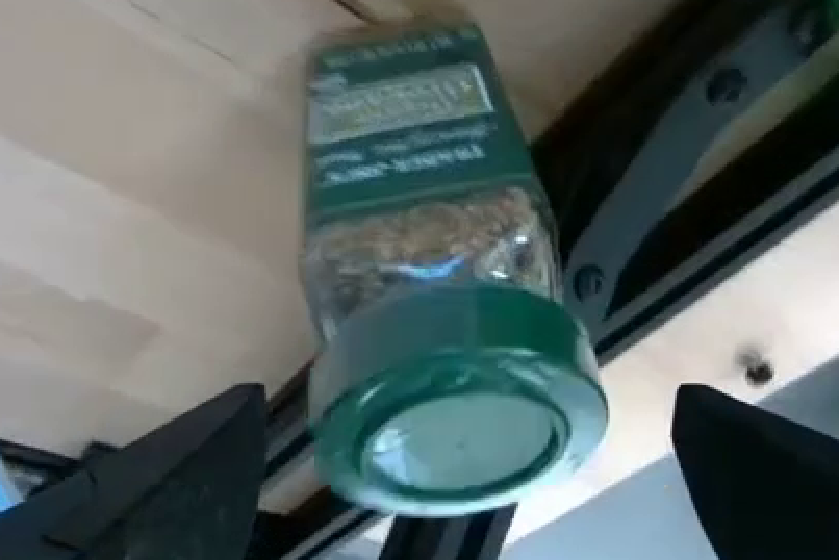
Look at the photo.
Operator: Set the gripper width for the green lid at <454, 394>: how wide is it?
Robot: 4.2 cm
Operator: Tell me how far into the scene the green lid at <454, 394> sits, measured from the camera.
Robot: 9.6 cm
